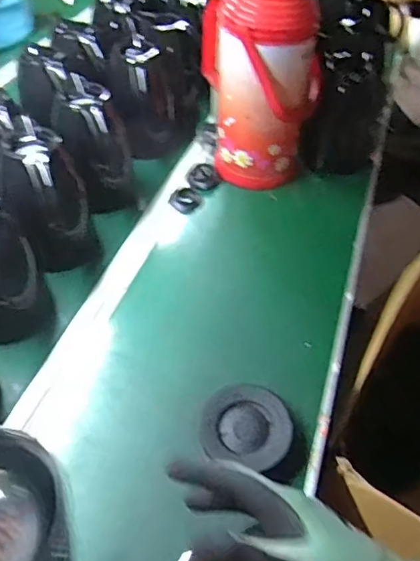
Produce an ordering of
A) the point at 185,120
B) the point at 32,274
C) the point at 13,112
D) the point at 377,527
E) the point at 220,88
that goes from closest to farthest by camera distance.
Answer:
the point at 377,527 → the point at 32,274 → the point at 13,112 → the point at 220,88 → the point at 185,120

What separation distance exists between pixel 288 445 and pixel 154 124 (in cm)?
66.4

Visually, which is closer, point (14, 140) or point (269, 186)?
point (14, 140)

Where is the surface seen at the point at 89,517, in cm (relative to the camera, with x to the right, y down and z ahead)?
(-13.0, 25.6, 58.4)

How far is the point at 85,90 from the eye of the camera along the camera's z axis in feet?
2.688

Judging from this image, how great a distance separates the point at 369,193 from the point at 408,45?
675mm

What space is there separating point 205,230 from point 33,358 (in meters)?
0.347

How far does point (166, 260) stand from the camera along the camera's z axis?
2.828 ft

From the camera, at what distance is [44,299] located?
0.745m

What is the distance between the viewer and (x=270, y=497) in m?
0.339

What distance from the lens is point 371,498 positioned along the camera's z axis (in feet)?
2.030

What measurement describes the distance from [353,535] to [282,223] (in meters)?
0.666

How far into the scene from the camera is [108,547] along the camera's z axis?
1.852 feet

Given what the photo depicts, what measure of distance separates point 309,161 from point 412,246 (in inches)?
30.13

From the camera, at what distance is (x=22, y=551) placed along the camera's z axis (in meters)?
0.351

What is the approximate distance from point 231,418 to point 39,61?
657 millimetres

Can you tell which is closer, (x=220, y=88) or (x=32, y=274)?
(x=32, y=274)

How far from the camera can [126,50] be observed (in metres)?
0.922

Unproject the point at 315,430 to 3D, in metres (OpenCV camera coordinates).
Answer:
(0.130, 0.184, 0.643)

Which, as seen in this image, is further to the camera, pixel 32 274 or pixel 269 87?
pixel 269 87

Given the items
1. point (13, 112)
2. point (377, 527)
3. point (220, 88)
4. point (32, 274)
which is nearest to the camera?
point (377, 527)

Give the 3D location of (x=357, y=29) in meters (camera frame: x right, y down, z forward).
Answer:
(0.301, -0.511, 1.020)

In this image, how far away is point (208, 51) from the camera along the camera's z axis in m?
0.899
